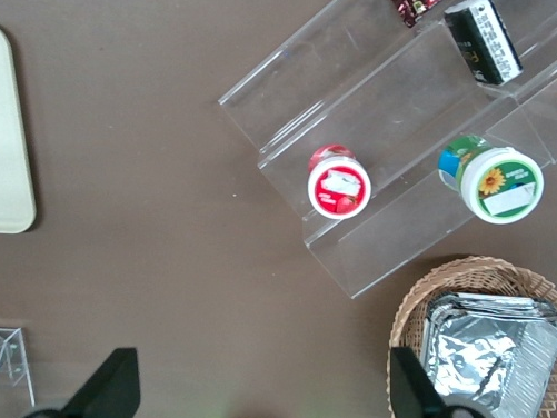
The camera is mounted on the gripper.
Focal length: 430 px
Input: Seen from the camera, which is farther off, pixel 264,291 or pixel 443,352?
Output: pixel 264,291
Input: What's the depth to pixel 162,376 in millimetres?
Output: 657 mm
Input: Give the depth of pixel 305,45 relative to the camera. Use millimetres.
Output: 494 mm
